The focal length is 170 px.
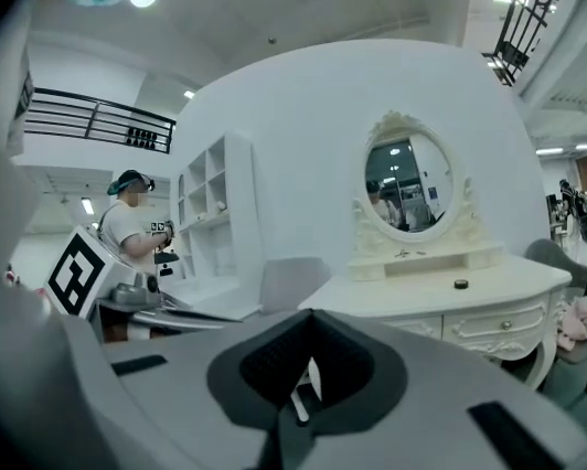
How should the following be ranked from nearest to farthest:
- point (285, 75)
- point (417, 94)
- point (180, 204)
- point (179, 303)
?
1. point (417, 94)
2. point (179, 303)
3. point (285, 75)
4. point (180, 204)

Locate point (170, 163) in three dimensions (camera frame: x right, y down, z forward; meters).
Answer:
(-2.112, -1.163, 2.403)

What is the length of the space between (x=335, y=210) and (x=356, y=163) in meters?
0.290

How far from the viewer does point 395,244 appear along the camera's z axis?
0.743 metres

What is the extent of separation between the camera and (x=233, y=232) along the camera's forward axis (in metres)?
1.085

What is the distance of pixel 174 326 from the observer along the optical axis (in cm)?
11.0

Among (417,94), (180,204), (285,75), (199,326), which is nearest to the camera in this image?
(199,326)

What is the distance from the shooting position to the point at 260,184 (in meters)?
1.251

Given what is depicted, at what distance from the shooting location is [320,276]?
97.1 cm

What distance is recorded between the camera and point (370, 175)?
81.5cm

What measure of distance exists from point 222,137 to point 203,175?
1.809ft

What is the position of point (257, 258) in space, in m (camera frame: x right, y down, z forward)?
(-0.264, 0.174, 1.220)

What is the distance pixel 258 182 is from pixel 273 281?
2.467 feet

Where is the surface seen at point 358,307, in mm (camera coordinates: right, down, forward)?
(214, 249, 516)

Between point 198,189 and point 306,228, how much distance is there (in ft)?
3.310

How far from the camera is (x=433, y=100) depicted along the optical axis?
1.810ft

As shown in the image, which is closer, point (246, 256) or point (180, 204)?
point (246, 256)

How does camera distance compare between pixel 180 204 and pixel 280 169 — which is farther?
pixel 180 204

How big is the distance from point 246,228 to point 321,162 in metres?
0.682

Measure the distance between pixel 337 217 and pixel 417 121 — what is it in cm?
69.7

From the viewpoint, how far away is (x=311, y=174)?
101.5cm

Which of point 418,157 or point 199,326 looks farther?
point 418,157

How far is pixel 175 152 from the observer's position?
224.6 centimetres
